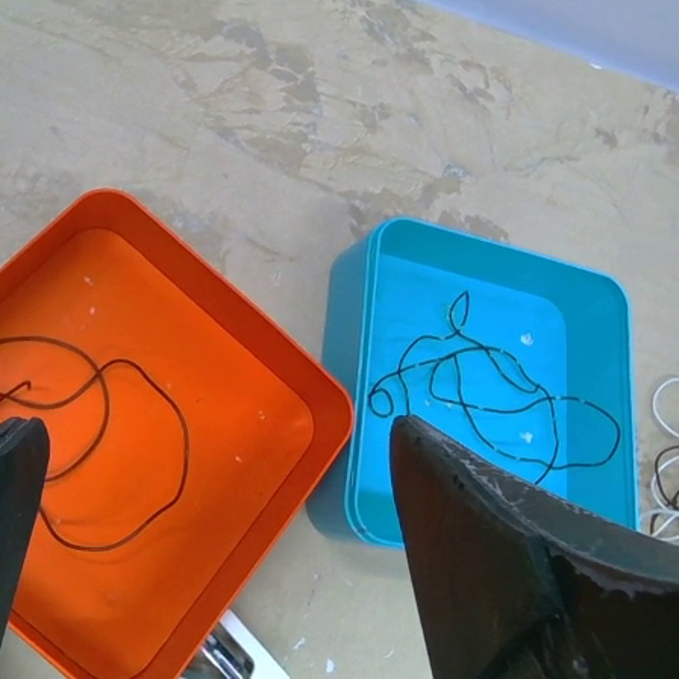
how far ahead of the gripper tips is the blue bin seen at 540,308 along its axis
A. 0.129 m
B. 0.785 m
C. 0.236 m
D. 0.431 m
C
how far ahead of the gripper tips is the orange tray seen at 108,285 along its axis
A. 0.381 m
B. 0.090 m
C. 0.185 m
C
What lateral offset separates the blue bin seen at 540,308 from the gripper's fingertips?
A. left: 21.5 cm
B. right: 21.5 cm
B
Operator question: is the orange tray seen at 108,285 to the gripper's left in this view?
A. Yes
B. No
A
